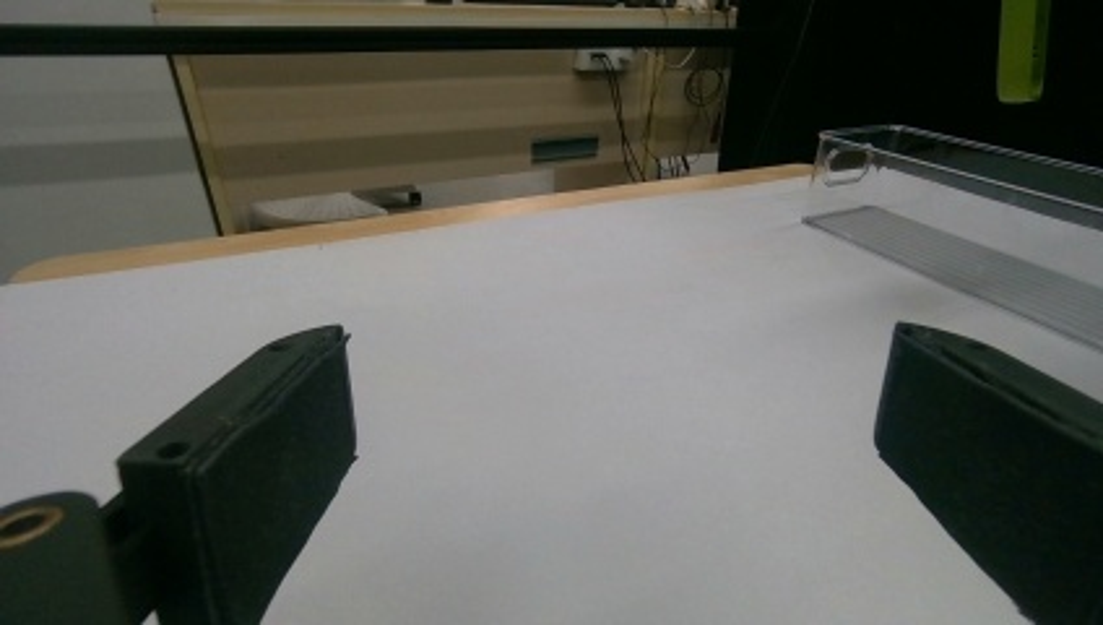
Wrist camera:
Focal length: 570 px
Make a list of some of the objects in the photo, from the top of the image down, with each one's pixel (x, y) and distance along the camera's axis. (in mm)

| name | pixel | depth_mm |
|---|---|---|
| green plastic object | [1023, 40] | 286 |
| white power outlet | [586, 61] | 1501 |
| clear plastic tray | [1021, 233] | 335 |

